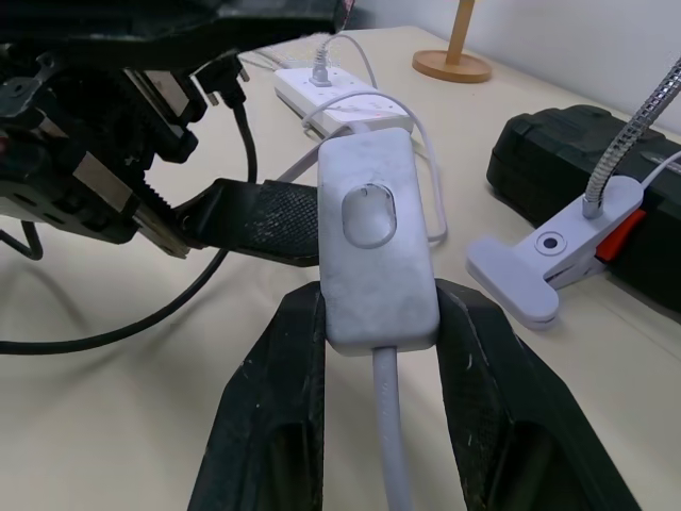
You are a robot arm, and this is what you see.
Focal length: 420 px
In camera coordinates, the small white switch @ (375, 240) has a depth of 3.7 inches.
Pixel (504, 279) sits 10.9 inches from the camera.
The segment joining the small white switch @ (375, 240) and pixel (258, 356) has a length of 1.5 inches.
